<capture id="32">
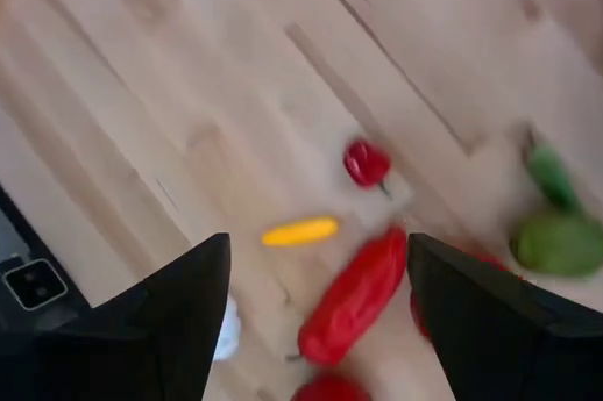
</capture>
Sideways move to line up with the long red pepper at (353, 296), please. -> Right by 1.3 inches
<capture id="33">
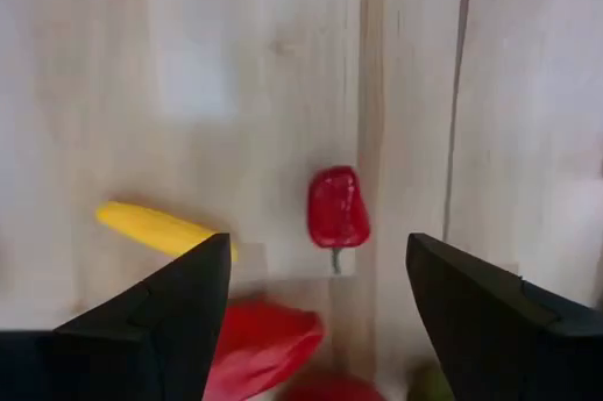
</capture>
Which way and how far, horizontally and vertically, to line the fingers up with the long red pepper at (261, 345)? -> Left by 0.9 inches and down by 2.6 inches
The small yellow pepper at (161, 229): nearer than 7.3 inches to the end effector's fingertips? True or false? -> True
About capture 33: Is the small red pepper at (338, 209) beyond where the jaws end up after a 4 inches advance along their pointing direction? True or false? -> False
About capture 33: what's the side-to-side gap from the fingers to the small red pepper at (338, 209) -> Right by 0.3 inches
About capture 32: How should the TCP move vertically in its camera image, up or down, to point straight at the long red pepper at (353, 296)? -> Down
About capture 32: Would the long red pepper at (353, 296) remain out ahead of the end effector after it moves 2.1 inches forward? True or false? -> True
